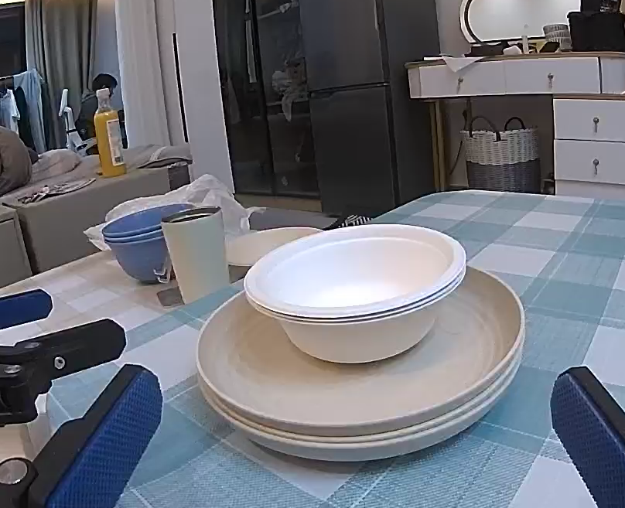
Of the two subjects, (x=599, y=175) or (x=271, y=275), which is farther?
(x=599, y=175)

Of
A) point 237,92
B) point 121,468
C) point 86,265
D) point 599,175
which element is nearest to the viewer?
point 121,468

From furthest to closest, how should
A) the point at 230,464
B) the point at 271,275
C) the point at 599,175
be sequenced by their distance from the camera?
the point at 599,175 → the point at 271,275 → the point at 230,464

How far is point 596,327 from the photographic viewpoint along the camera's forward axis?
12.56 inches

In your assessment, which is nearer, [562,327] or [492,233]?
[562,327]

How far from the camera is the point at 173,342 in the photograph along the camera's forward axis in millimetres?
404

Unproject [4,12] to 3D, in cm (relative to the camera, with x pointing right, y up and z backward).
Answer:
(-351.4, 260.1, -393.3)

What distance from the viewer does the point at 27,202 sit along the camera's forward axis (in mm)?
1248

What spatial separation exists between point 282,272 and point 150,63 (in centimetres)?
393.8

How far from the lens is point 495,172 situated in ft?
6.68

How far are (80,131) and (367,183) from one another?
3328mm

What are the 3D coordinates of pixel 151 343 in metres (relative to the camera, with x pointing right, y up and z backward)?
(-0.145, -0.081, -0.406)

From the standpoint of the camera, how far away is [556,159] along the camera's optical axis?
5.967 ft

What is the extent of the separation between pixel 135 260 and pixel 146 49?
3.45 meters

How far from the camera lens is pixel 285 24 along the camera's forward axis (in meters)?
2.76

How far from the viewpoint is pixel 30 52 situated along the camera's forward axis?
4235 millimetres

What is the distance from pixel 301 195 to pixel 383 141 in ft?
2.97

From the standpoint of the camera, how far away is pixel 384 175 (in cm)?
248.4

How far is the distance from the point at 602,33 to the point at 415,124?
1.11 metres

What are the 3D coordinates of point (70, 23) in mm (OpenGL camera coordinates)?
(-2824, 2566, -4430)

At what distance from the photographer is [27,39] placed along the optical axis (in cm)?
416.5

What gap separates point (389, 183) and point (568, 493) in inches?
92.85
